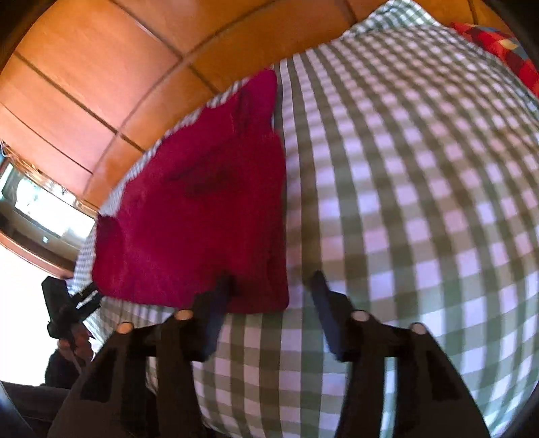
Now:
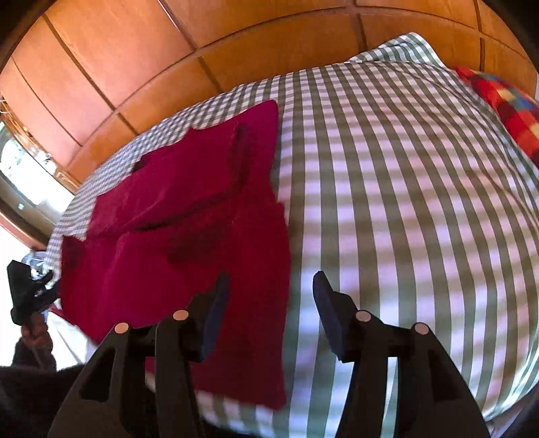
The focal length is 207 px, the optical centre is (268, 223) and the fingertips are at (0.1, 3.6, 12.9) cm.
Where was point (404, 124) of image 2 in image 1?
[416, 88]
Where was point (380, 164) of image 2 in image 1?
[400, 138]
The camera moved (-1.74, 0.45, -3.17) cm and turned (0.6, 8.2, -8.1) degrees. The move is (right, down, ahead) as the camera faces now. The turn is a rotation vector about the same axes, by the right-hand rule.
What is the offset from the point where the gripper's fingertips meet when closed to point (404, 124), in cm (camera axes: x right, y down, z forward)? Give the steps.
In image 1: (416, 88)
Lens distortion: too large to triangulate
Depth ≈ 21.1 cm
Right of the camera ≈ 18.5 cm
Down from the camera ≈ -13.5 cm
Offset = (right, down, depth) − fingertips = (18.5, -13.5, 21.1) − (0.1, 3.6, 12.9) = (18.4, -17.1, 8.2) cm
Would the fingertips close on that exact spot? no
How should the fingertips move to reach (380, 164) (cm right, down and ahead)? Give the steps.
In image 1: (400, 138)
Lens distortion: too large to triangulate
Depth ≈ 19.5 cm
Right of the camera ≈ 12.3 cm
Down from the camera ≈ -6.4 cm
Offset = (right, down, depth) − fingertips = (12.3, -6.4, 19.5) − (0.1, 3.6, 12.9) = (12.2, -10.0, 6.6) cm
Would the fingertips close on that exact spot? no
